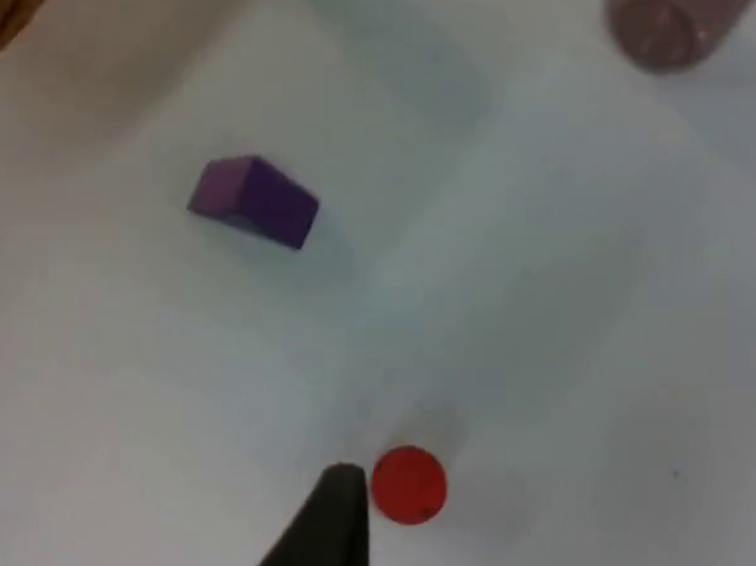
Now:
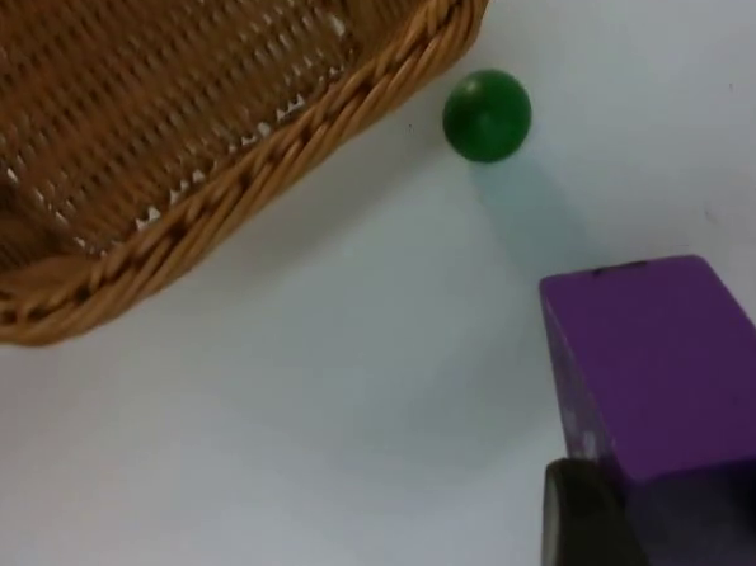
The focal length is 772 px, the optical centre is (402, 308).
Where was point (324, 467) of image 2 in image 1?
[229, 293]
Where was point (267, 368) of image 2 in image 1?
[145, 219]
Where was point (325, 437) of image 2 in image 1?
[222, 265]
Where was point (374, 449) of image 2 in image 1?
[273, 263]
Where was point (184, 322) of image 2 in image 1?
[48, 198]
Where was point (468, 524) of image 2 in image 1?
[383, 304]
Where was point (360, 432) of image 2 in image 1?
[255, 251]
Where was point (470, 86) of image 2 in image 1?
out of view
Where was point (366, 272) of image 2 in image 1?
[217, 106]
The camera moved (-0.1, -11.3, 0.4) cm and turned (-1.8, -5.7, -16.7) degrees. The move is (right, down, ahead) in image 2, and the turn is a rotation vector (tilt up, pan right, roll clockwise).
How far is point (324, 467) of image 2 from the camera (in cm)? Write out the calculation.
Match in image 1: (229, 293)
Lens distortion: small
With the camera's turn undone = (229, 293) rotated by (1.8, 5.7, 16.7) degrees = (322, 232)
Shift in y = 232 - 467 = -235 px
Pixels from centre = 232 - 308 = -76 px
Depth = (focal length * move down - pixels from centre * move ahead) / shift = (772 * (-11.3) - (-76) * 0.4) / (-235) = (-8723.6 - (-30.4)) / (-235) = -8693.2 / (-235) = 37.0 cm
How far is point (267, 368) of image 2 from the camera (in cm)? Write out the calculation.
Match in image 1: (145, 219)
Lens distortion: small
With the camera's turn undone = (145, 219) rotated by (1.8, 5.7, 16.7) degrees = (264, 139)
Shift in y = 139 - 368 = -229 px
Pixels from centre = 139 - 308 = -169 px
Depth = (focal length * move down - pixels from centre * move ahead) / shift = (772 * (-11.3) - (-169) * 0.4) / (-229) = (-8723.6 - (-67.6)) / (-229) = -8656 / (-229) = 37.8 cm
